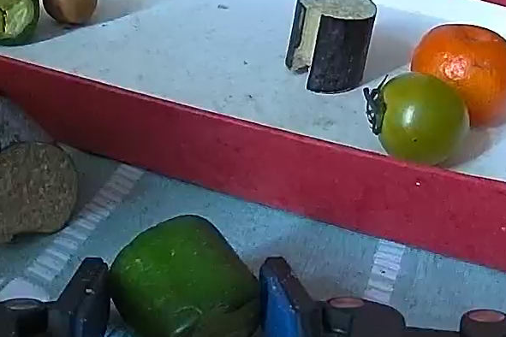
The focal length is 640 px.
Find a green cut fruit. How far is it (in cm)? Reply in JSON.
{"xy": [187, 298], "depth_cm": 12.8}
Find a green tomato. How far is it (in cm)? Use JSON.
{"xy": [419, 117], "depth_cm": 20.4}
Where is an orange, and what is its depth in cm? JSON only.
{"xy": [472, 59], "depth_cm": 22.7}
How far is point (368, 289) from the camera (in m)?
0.175
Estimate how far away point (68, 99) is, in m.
0.210
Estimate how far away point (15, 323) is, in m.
0.088
